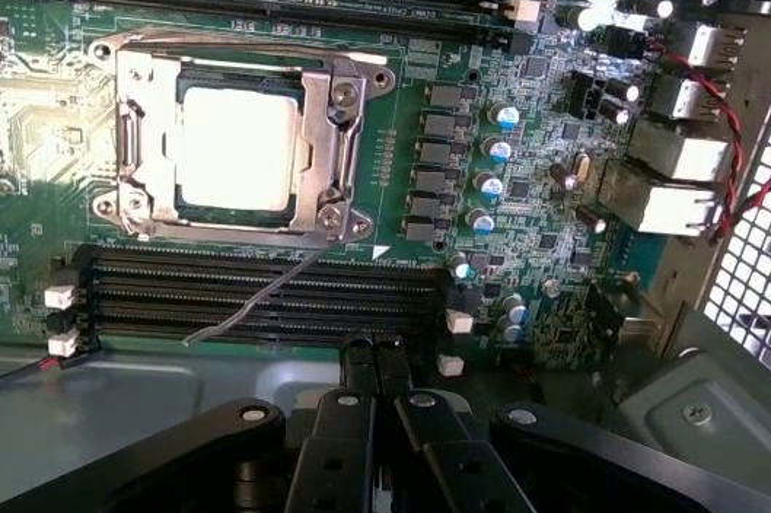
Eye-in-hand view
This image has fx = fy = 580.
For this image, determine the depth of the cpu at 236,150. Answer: 19.6 cm.
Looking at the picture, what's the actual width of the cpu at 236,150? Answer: 4.2 cm.
